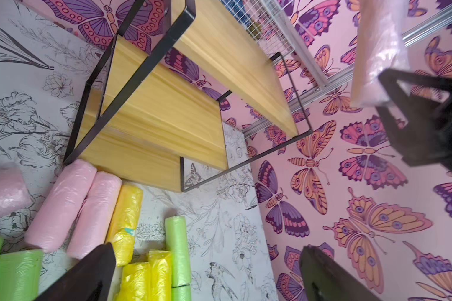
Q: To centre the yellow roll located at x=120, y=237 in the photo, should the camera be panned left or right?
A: left
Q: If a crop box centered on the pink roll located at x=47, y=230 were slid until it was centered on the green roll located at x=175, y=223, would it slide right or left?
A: right
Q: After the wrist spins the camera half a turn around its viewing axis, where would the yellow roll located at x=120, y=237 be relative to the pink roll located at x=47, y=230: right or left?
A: left
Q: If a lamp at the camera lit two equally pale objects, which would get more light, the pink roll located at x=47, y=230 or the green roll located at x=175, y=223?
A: the pink roll
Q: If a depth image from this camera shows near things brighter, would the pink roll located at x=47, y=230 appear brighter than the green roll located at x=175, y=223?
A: yes
